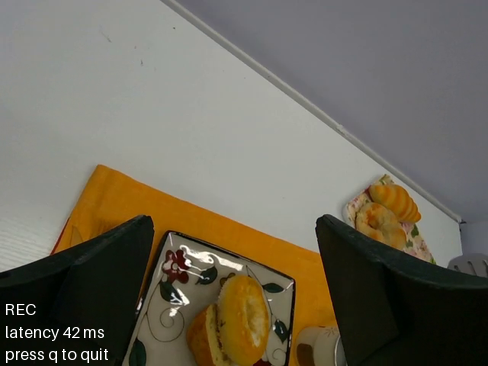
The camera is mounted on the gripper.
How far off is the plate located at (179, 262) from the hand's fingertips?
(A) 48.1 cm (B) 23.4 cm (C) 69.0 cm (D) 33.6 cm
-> B
